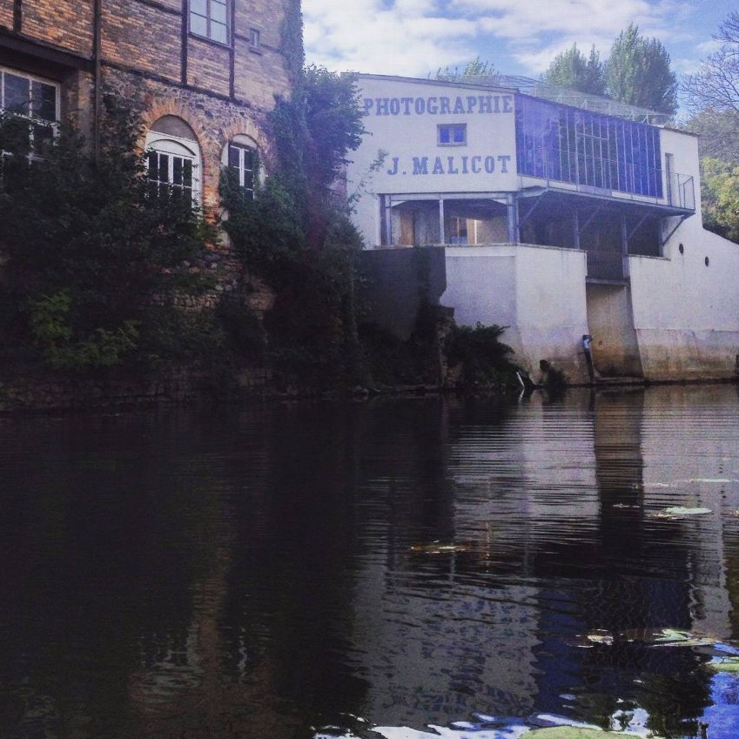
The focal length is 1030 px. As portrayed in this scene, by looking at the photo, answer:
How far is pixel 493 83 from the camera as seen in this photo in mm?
28092

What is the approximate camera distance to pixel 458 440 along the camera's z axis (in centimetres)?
855

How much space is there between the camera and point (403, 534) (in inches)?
147

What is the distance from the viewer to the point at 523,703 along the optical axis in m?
1.91

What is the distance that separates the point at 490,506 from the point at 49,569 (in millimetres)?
2139

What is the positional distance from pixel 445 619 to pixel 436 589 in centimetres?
33

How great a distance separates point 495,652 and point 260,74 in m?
18.8

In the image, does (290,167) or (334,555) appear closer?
(334,555)

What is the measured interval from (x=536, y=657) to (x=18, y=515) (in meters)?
2.46

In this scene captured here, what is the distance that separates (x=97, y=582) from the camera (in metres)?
2.75

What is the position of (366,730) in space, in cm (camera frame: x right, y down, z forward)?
(-1, 61, 177)

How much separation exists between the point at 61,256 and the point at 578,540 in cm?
1098

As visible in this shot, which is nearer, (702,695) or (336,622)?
(702,695)

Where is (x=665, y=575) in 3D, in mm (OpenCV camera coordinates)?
(848, 591, 3025)

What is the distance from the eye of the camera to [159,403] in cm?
1493

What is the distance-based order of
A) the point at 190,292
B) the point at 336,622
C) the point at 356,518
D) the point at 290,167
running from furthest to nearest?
the point at 290,167 → the point at 190,292 → the point at 356,518 → the point at 336,622

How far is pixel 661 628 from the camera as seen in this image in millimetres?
2432

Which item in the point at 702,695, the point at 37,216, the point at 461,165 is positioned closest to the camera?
the point at 702,695

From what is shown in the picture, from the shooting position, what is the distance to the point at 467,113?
2733 cm

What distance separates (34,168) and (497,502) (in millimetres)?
10313

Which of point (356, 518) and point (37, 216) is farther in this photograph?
point (37, 216)

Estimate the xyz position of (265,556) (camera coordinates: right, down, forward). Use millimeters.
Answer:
(-328, 585, 3249)

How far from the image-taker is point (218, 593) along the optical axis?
106 inches
